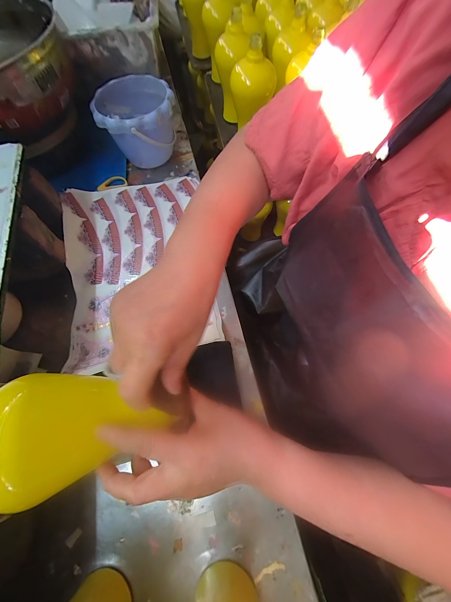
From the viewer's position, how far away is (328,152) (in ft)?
0.69

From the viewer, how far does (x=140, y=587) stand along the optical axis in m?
0.27

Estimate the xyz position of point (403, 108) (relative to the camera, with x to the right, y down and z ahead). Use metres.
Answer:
(0.122, -0.132, 0.158)

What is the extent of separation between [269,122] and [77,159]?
1.632ft

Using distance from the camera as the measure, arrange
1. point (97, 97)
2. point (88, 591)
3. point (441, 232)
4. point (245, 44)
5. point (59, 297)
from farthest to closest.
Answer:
point (245, 44) > point (97, 97) > point (59, 297) > point (88, 591) > point (441, 232)

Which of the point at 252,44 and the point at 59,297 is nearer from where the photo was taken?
the point at 59,297

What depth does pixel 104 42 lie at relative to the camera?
53.5 cm

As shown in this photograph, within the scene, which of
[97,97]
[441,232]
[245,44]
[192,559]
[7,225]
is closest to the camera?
[441,232]

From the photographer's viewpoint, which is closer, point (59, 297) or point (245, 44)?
point (59, 297)

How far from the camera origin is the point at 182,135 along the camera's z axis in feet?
1.91

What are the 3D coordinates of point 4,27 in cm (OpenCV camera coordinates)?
(-43.8, -54.2, 45.4)

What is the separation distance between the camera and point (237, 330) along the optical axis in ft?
1.23

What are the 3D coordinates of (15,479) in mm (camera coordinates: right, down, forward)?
(-161, 137, 175)

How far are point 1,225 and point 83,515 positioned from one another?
394mm

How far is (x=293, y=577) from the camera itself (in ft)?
0.87

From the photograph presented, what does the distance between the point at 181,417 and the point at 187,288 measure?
0.12m

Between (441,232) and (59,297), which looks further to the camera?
(59,297)

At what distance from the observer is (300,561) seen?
0.886 feet

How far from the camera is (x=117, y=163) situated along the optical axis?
1.880 ft

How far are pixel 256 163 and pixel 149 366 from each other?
247 mm

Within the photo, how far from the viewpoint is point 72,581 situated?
10.72 inches

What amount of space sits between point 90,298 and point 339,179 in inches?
16.02

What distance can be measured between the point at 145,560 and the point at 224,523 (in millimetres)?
103
